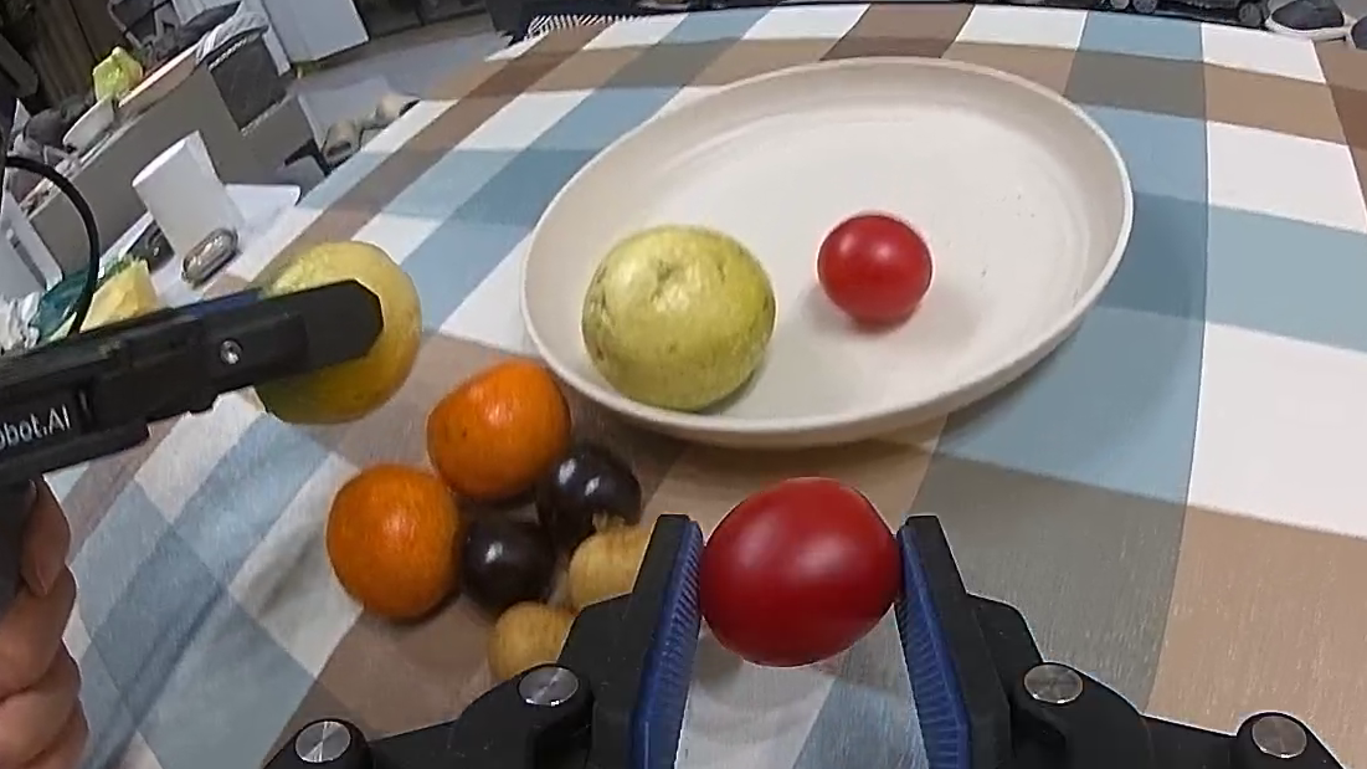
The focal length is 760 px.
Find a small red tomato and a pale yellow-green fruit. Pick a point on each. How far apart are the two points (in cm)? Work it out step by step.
Small red tomato: pixel (874, 267), depth ≈ 20.7 cm
Pale yellow-green fruit: pixel (678, 317), depth ≈ 18.0 cm
Offset across the image ≈ 5.2 cm
Depth offset = 20.7 − 18.0 = 2.7 cm
Distance = √(offset across the image² + depth offset²) = √(5.2² + 2.7²) = 5.9 cm
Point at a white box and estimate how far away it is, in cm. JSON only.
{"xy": [188, 211], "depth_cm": 58.8}
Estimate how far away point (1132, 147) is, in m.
0.27
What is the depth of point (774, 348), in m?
0.22
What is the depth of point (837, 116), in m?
0.30
